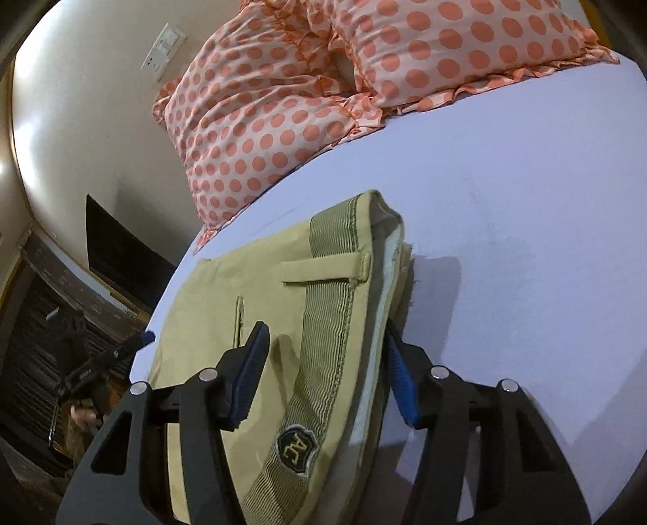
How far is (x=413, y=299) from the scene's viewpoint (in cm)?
12.7

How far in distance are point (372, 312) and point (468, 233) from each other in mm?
80

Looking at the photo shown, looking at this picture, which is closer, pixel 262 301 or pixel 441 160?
pixel 262 301

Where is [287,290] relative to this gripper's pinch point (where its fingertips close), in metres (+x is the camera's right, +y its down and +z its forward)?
(-0.020, -0.022, 0.001)

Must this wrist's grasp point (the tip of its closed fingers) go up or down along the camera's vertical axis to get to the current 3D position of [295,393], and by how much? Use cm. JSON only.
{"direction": "down", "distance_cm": 2.1}

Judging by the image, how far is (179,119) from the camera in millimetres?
459

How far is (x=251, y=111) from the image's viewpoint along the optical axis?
0.391m

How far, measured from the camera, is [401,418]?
0.092 metres

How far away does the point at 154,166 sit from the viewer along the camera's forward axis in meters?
0.709

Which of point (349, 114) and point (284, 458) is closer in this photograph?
point (284, 458)

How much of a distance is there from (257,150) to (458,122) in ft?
1.090

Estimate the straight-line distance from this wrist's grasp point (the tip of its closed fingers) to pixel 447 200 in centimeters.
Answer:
11.7

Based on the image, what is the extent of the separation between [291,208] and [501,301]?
0.892 ft

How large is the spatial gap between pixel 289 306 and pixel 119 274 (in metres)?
1.623

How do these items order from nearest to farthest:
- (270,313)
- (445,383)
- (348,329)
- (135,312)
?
(445,383)
(348,329)
(270,313)
(135,312)

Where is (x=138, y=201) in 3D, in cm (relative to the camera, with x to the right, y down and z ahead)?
(-83.5, -27.7, 87.6)

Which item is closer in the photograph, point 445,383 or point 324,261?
point 445,383

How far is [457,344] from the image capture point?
0.097 meters

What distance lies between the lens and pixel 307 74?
38.0 cm

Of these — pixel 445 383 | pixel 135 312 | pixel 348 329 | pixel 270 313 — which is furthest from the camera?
pixel 135 312

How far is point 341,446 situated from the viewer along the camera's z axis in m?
0.079

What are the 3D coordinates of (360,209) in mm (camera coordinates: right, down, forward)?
(16, -23, 105)

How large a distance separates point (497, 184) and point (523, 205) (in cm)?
2.8

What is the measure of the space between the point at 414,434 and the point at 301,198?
0.290 metres

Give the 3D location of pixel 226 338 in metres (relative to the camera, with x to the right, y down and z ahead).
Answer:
(-0.070, 0.055, 0.167)

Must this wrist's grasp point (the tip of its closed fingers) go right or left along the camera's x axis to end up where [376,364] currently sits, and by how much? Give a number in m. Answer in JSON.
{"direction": "right", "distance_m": 0.019}

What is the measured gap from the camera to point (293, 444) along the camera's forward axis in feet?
0.266
